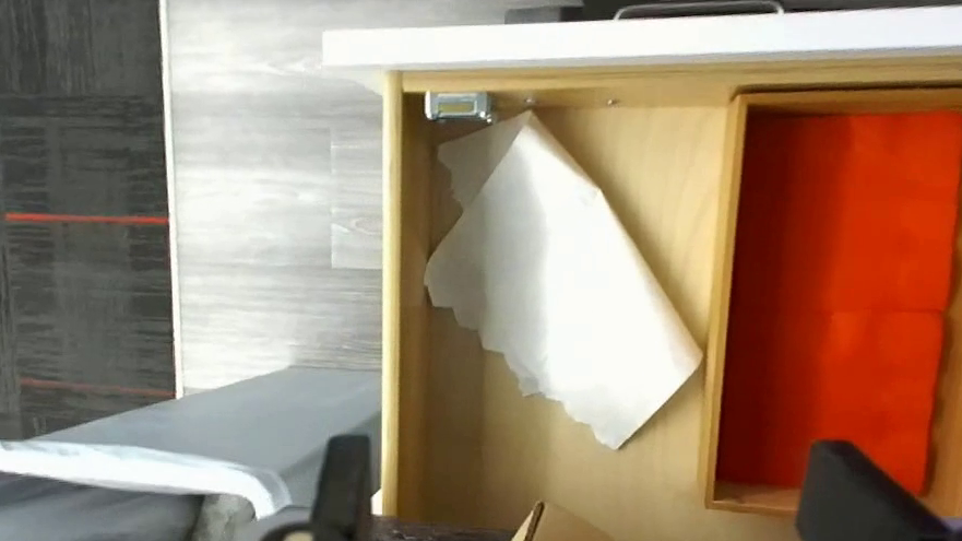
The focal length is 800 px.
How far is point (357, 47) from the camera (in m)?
0.482
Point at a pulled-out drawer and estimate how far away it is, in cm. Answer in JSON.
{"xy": [395, 297], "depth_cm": 54.0}
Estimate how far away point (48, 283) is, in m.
1.564
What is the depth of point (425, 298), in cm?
59.8
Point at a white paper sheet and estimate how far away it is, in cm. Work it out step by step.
Location: (565, 285)
Edge pixels: (481, 340), (617, 219)
Apparent span = sqrt((617 - 481)^2 + (340 - 219)^2) = 182 px
Actual span ≈ 13.1 cm
Distance = focal length * actual span / apparent span = 800 * 13.1 / 182 = 57.6 cm
